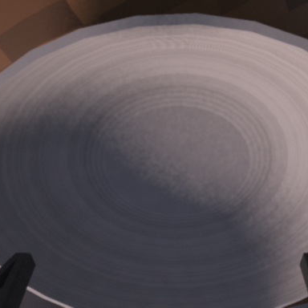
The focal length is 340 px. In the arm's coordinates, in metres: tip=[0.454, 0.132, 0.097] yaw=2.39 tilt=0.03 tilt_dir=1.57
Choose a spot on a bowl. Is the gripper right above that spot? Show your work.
Bowl: pixel (178, 164)
Going straight down, the gripper lands at: (168, 152)
Gap right in the image ≈ 0.006 m
Gap up in the image ≈ -0.009 m
Image right, in the arm's axes = (cos(yaw), sin(yaw)) = (cos(2.39), sin(2.39)) = (-0.731, 0.683)
Image up, in the arm's axes = (-sin(yaw), cos(yaw)) = (-0.683, -0.731)
Move = gap right × image right + gap up × image up = 0.006 × (-0.731, 0.683) + (-0.009) × (-0.683, -0.731) = (0.002, 0.011) m
New position = tip + move = (0.454, 0.132) + (0.002, 0.011) = (0.456, 0.143) m
Distance to move = √(0.002² + 0.011²) = 0.011 m
Lined up (within 0.02 m)? 0.011 < 0.02, so yes
